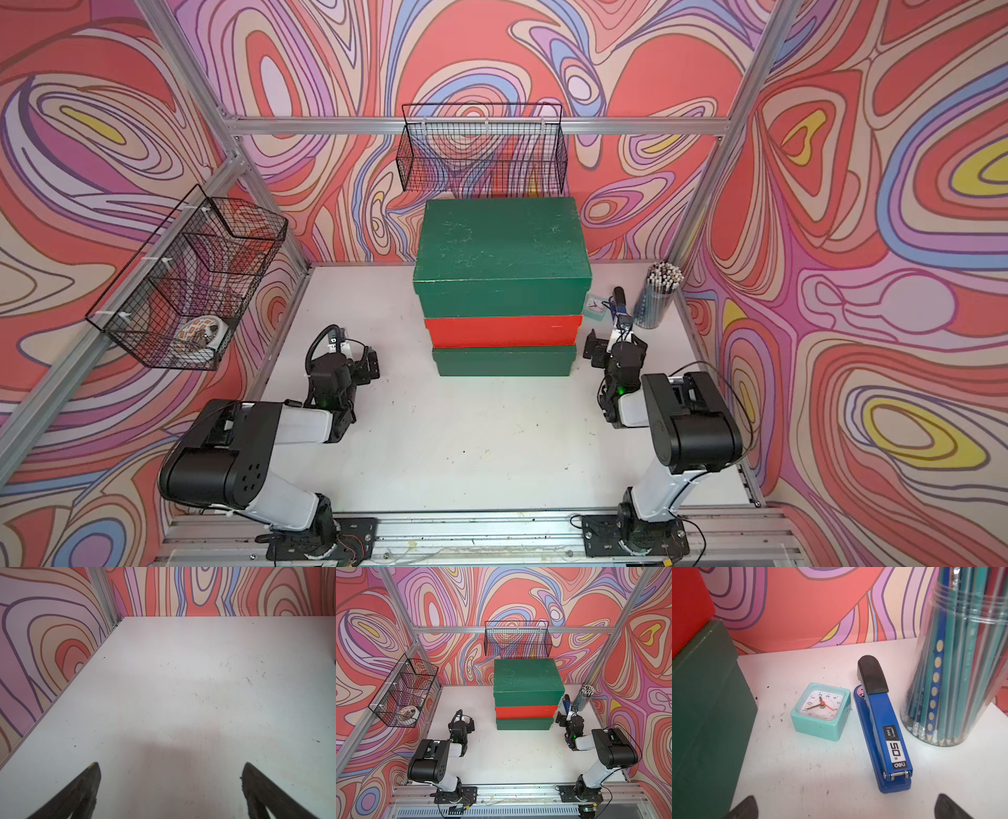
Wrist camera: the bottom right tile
* **distance from camera to point (868, 701) (inches):** 8.1
* **the stapler at (880, 721) ↔ point (780, 716) distance (inches):** 5.5
* **the stapler at (880, 721) z-depth (inches):** 7.3
* **viewer distance to point (691, 592) (inches):** 6.1
* **distance camera to point (780, 716) (inches):** 9.9
* **camera-nearest of point (869, 720) and point (893, 735):** point (893, 735)
* **measured depth of point (912, 753) (inches):** 8.1
